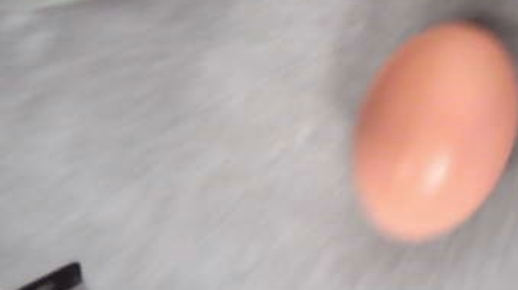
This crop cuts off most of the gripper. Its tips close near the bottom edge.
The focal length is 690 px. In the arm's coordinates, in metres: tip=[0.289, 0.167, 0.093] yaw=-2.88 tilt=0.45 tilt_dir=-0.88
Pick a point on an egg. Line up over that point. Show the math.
Egg: pixel (439, 130)
Going straight down, the gripper lands at: (380, 241)
Offset right in the image ≈ 0.019 m
Offset up in the image ≈ 0.032 m
Image right, in the arm's axes = (cos(yaw), sin(yaw)) = (cos(-2.88), sin(-2.88)) = (-0.966, -0.259)
Image up, in the arm's axes = (-sin(yaw), cos(yaw)) = (0.259, -0.966)
Move = offset right × image right + offset up × image up = 0.019 × (-0.966, -0.259) + 0.032 × (0.259, -0.966) = (-0.010, -0.036) m
Goal = tip + move = (0.289, 0.167) + (-0.010, -0.036) = (0.279, 0.131) m
Length of the move = √((-0.010)² + (-0.036)²) = 0.037 m
Lined up to begin with (within 0.02 m)? 0.037 ≥ 0.02, so no
